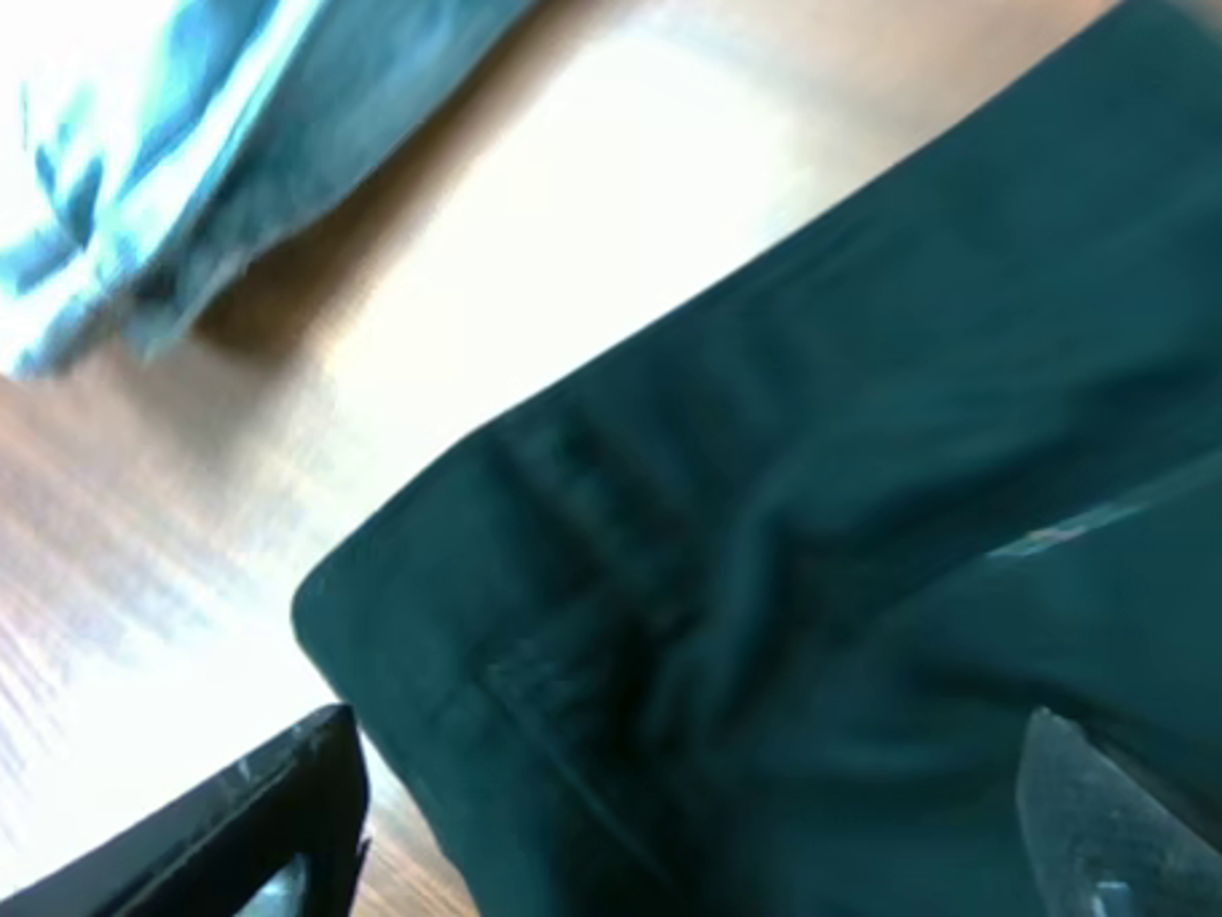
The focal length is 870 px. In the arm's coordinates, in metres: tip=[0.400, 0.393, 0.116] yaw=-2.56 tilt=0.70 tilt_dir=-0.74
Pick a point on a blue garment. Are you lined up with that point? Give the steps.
Blue garment: pixel (213, 127)
Where the gripper would land if lowered vertically: (811, 697)
Error right in the picture ≈ -0.156 m
Error up in the picture ≈ 0.145 m
Picture right, in the arm's axes = (cos(yaw), sin(yaw)) = (cos(-2.56), sin(-2.56)) = (-0.836, -0.549)
Picture up, in the arm's axes = (-sin(yaw), cos(yaw)) = (0.549, -0.836)
Move = error right * picture right + error up * picture up = -0.156 * (-0.836, -0.549) + 0.145 * (0.549, -0.836) = (0.210, -0.036) m
New position = tip + move = (0.400, 0.393) + (0.210, -0.036) = (0.610, 0.357) m
Distance to move = sqrt(0.210^2 + (-0.036)^2) = 0.213 m
Lined up (within 0.02 m)? 0.213 >= 0.02, so no
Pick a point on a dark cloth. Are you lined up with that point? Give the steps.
Dark cloth: pixel (1092, 446)
Where the gripper would land if lowered vertically: (811, 697)
Error right in the picture ≈ 0.066 m
Error up in the picture ≈ 0.056 m
Picture right, in the arm's axes = (cos(yaw), sin(yaw)) = (cos(-2.56), sin(-2.56)) = (-0.836, -0.549)
Picture up, in the arm's axes = (-sin(yaw), cos(yaw)) = (0.549, -0.836)
Move = error right * picture right + error up * picture up = 0.066 * (-0.836, -0.549) + 0.056 * (0.549, -0.836) = (-0.024, -0.083) m
New position = tip + move = (0.400, 0.393) + (-0.024, -0.083) = (0.376, 0.310) m
Distance to move = sqrt((-0.024)^2 + (-0.083)^2) = 0.086 m
Lined up (within 0.02 m)? 0.086 >= 0.02, so no
